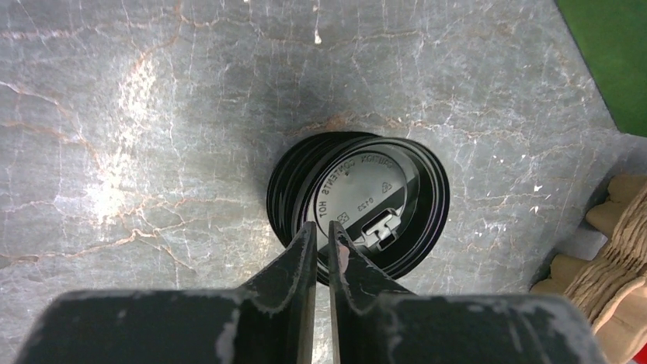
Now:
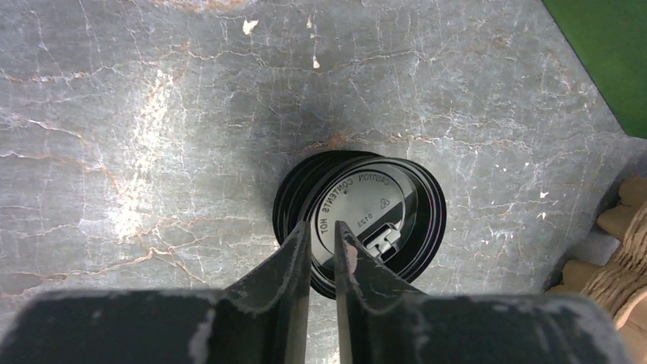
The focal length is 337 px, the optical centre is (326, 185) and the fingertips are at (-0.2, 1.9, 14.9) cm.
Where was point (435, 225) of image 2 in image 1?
[437, 212]
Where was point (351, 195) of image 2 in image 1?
[352, 177]
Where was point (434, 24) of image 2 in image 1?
[440, 5]
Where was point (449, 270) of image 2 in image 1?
[442, 261]
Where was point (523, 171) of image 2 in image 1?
[520, 163]
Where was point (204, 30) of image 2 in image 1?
out of view
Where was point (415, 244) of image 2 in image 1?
[414, 231]
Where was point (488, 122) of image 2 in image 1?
[489, 111]
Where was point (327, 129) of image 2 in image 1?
[326, 109]
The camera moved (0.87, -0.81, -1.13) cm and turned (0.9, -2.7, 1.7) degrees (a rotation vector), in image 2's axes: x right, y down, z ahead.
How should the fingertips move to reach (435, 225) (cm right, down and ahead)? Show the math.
Same point in image 1: (437, 212)
Lens distortion: small
Corrected for the turn = (437, 212) rotated by (-0.9, 2.7, -1.7) degrees = (456, 214)
Disparity in x = 456 − 435 = 21 px
Pixels from centre = 456 − 326 = 130 px
Depth = (focal length × move right − pixels from centre × move ahead) ÷ disparity = (337 × 0.87 − 130 × (-1.13)) ÷ 21 = (293.19 − (-146.9)) ÷ 21 = 440.09 ÷ 21 = 21.0 cm
Right of the camera = (x − centre x) × depth ÷ focal length = (435 − 326) × 21.0 ÷ 337 = 6.8 cm
Down from the camera = (y − centre y) × depth ÷ focal length = (225 − 185) × 21.0 ÷ 337 = 2.5 cm
Offset = (right, down, depth) − fingertips = (6.8, 2.5, 21.0) − (-0.2, 1.9, 14.9) = (7.0, 0.6, 6.1) cm
Would the fingertips close on that exact spot? no
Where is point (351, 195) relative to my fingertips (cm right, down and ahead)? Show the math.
Same point in image 1: (352, 177)
Lens distortion: small
Corrected for the turn = (352, 177) rotated by (-0.9, 2.7, -1.7) degrees = (368, 181)
Disparity in x = 368 − 351 = 17 px
Pixels from centre = 368 − 326 = 42 px
Depth = (focal length × move right − pixels from centre × move ahead) ÷ disparity = (337 × 0.87 − 42 × (-1.13)) ÷ 17 = (293.19 − (-47.46)) ÷ 17 = 340.65 ÷ 17 = 20.0 cm
Right of the camera = (x − centre x) × depth ÷ focal length = (351 − 326) × 20.0 ÷ 337 = 1.5 cm
Down from the camera = (y − centre y) × depth ÷ focal length = (195 − 185) × 20.0 ÷ 337 = 0.6 cm
Offset = (right, down, depth) − fingertips = (1.5, 0.6, 20.0) − (-0.2, 1.9, 14.9) = (1.7, -1.3, 5.1) cm
Would the fingertips close on that exact spot? no
